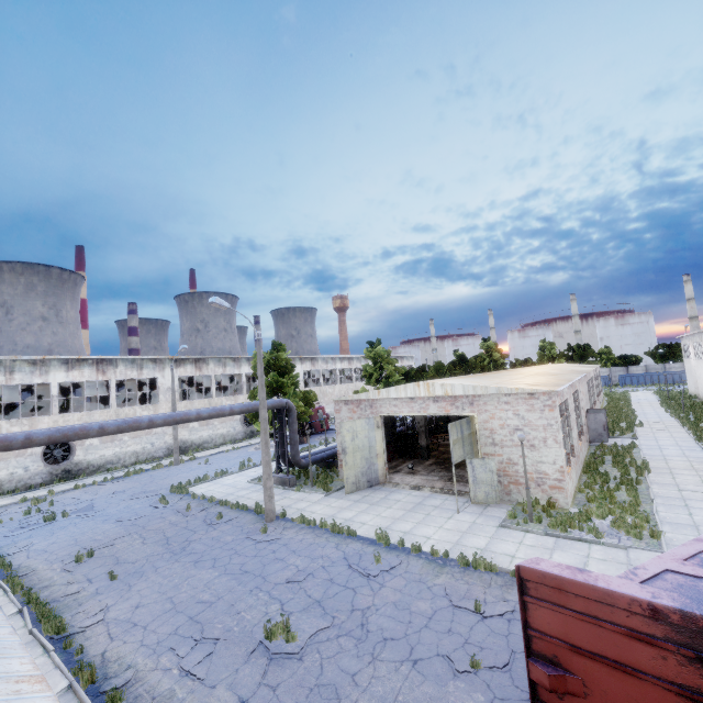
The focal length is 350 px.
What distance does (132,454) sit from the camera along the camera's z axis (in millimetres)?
32125

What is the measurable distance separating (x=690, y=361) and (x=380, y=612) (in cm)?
5595

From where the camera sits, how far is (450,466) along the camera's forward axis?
22.7 m

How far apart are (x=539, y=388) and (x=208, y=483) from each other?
69.6ft

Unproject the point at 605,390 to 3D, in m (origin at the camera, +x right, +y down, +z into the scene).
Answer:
(43.86, 6.73, 60.62)

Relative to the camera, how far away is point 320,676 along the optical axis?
7.57 meters

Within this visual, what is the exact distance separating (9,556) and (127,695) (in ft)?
41.0

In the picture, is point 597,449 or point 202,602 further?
point 597,449

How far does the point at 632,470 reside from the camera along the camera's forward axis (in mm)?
19094

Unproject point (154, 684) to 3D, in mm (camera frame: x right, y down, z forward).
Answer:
(-4330, 7321, 7719)

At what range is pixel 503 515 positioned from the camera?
47.5 feet

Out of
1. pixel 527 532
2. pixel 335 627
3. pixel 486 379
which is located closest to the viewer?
pixel 335 627

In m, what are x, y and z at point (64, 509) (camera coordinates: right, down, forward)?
(-17.07, 9.37, 20.89)

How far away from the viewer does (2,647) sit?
2.71 metres

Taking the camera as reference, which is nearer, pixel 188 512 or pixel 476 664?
pixel 476 664

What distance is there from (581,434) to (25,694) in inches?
1097

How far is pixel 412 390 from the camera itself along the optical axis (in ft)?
62.8

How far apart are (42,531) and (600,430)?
114ft

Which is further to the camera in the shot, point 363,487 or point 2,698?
point 363,487

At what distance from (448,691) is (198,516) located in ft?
48.2

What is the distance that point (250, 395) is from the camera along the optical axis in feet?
77.6

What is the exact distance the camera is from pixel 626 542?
11.9m

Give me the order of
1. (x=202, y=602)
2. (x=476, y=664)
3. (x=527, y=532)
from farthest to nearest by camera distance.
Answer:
(x=527, y=532)
(x=202, y=602)
(x=476, y=664)
